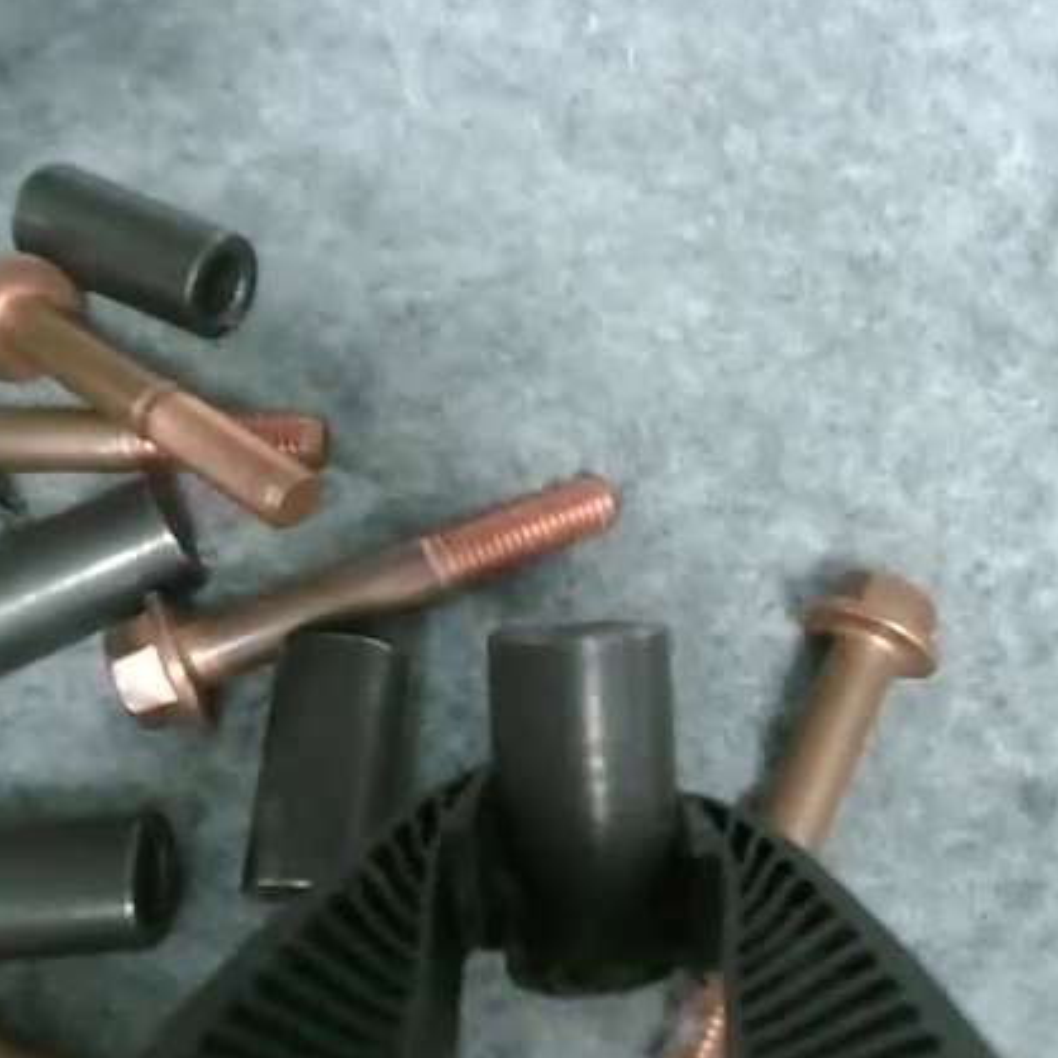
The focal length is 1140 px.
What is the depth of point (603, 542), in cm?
17.4
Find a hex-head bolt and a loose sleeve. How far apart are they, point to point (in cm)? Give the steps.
Hex-head bolt: pixel (358, 583), depth ≈ 16.1 cm
Loose sleeve: pixel (325, 760), depth ≈ 14.6 cm
Offset in the image plane ≈ 2.3 cm
Depth offset = 16.1 - 14.6 = 1.5 cm
Total distance = √(offset in the image plane² + depth offset²) = √(2.3² + 1.5²) = 2.7 cm
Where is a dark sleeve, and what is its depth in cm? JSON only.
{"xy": [578, 732], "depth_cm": 11.7}
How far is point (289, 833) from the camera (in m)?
0.14
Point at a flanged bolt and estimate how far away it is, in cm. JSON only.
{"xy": [831, 717], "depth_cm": 15.6}
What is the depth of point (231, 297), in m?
0.18
